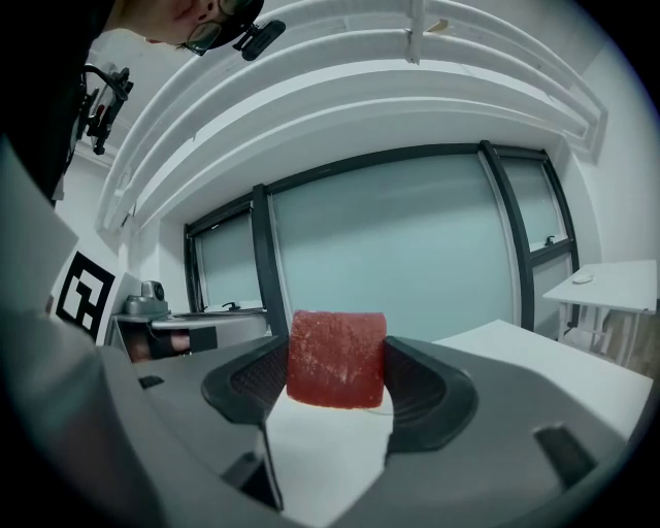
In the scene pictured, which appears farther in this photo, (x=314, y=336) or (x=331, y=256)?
(x=331, y=256)

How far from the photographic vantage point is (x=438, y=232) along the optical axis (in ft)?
2.691

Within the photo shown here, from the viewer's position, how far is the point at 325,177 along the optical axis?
0.962 m

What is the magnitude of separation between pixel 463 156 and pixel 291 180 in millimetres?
1228

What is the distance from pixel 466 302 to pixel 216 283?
1860 millimetres

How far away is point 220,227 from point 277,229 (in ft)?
1.924

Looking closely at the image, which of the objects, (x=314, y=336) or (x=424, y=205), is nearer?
(x=314, y=336)

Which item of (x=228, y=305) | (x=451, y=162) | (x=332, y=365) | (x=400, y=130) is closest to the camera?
(x=332, y=365)

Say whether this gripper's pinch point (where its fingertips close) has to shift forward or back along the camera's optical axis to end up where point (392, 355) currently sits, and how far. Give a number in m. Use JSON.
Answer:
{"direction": "back", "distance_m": 0.026}

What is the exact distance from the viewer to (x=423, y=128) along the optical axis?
2.098 feet

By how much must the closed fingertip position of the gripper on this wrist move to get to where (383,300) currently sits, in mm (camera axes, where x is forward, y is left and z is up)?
(765, -296, -167)

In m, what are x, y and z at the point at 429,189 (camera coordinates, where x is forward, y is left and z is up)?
(0.834, -0.601, 0.461)

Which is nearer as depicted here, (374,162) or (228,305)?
(374,162)

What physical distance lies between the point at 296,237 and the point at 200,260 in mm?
1004

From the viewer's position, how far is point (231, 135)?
2.249 feet

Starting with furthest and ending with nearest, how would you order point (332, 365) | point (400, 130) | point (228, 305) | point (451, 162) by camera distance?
1. point (228, 305)
2. point (451, 162)
3. point (400, 130)
4. point (332, 365)

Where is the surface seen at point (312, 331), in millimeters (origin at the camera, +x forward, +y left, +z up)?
(94, 13, -43)

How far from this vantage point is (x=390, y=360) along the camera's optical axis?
82mm

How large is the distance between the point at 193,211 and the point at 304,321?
1.508m

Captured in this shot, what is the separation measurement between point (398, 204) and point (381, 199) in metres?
0.110

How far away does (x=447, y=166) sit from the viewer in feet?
2.655

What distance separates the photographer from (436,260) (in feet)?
2.689

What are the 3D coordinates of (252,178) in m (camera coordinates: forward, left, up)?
(0.869, 0.522, 0.541)

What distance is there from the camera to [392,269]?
86.7 cm

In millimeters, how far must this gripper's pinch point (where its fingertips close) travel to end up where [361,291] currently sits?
816

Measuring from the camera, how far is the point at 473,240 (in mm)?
772

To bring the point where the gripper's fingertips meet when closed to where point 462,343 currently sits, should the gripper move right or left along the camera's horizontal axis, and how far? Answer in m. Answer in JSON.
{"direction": "right", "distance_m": 0.454}
